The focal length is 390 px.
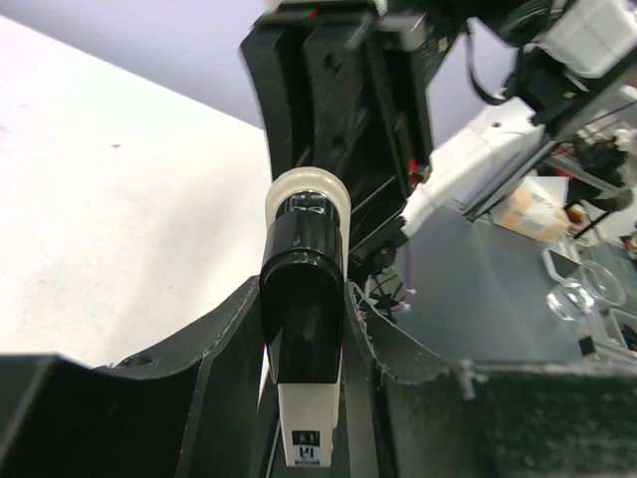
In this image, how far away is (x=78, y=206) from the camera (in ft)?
1.64

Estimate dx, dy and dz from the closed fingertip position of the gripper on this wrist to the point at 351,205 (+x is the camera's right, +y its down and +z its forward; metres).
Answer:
(0.022, -0.035, 0.041)

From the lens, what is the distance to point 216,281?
0.51 metres

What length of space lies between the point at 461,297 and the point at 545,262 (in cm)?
26.6

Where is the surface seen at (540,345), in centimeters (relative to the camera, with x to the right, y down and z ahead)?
(38.2, 17.3, 65.9)

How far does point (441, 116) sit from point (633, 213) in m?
2.07

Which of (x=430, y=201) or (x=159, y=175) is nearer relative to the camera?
(x=430, y=201)

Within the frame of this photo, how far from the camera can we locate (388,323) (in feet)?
0.33

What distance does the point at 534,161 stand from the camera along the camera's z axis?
0.68m

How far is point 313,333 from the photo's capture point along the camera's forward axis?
132 mm

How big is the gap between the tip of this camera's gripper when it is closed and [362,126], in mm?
73

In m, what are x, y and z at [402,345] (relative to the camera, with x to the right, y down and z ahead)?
(0.019, 0.022, 0.085)

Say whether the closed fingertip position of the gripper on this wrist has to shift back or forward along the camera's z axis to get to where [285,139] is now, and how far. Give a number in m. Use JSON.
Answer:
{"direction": "forward", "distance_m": 0.028}

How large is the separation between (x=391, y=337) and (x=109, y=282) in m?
0.45

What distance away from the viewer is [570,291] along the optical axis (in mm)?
706

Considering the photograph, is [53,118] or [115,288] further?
[53,118]

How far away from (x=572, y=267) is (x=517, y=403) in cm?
92.3

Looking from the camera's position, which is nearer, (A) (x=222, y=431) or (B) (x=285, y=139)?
(A) (x=222, y=431)

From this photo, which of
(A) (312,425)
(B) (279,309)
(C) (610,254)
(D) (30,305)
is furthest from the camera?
(C) (610,254)

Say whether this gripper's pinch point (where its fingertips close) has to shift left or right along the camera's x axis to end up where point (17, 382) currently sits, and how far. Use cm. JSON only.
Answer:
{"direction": "left", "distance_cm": 2.0}

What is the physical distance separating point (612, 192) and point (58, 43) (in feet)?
5.03

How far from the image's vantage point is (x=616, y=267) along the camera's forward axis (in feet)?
6.73

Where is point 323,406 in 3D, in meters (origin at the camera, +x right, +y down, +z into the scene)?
(0.003, 0.065, 0.154)

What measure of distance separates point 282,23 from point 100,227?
43.0 cm

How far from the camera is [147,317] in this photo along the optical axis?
0.45 m

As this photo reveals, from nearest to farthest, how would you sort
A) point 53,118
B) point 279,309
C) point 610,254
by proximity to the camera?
1. point 279,309
2. point 53,118
3. point 610,254

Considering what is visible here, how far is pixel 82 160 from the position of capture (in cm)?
54.1
